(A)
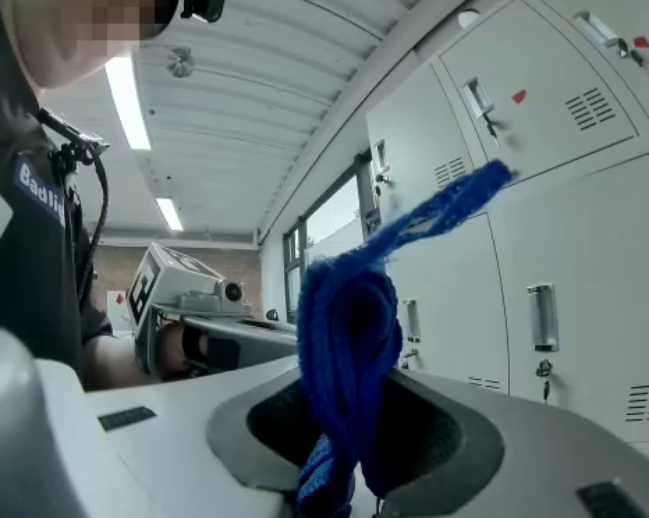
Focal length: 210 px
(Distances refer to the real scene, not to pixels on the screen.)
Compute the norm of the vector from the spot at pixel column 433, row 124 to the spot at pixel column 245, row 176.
8.6 feet
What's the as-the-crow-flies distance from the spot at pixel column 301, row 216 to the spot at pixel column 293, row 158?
4.0 feet
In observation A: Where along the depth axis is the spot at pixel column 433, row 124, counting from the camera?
1.3 feet
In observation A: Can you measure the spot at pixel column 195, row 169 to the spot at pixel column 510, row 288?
9.6 feet
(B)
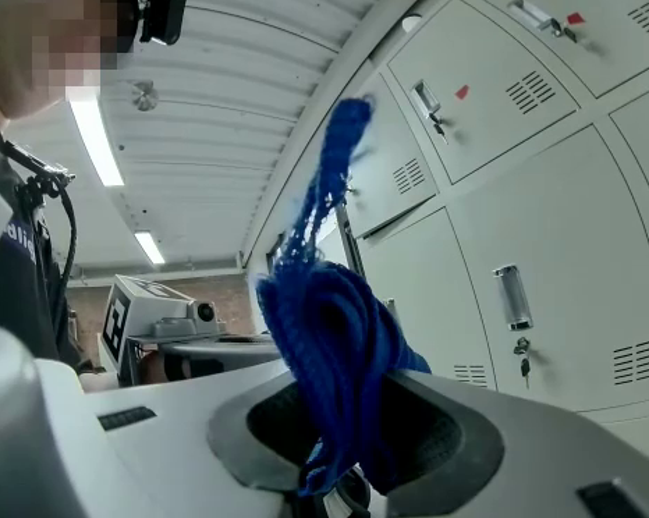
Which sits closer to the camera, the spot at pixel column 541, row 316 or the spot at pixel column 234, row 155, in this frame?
The spot at pixel column 541, row 316
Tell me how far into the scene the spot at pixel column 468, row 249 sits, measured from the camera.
1.1 feet
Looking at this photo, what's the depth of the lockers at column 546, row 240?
0.7 feet
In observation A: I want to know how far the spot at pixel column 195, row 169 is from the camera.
7.4 feet
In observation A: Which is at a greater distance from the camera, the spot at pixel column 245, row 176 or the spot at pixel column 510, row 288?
The spot at pixel column 245, row 176
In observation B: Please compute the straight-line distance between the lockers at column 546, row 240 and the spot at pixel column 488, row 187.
0.4 feet
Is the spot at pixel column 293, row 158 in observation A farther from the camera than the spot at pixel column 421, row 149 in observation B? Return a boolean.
True
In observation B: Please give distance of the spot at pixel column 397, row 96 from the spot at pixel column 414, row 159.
0.6 feet
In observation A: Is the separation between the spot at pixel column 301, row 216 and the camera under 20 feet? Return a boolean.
True
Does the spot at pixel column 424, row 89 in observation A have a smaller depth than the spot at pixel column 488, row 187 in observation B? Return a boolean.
False
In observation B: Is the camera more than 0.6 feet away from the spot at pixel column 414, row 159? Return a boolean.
True
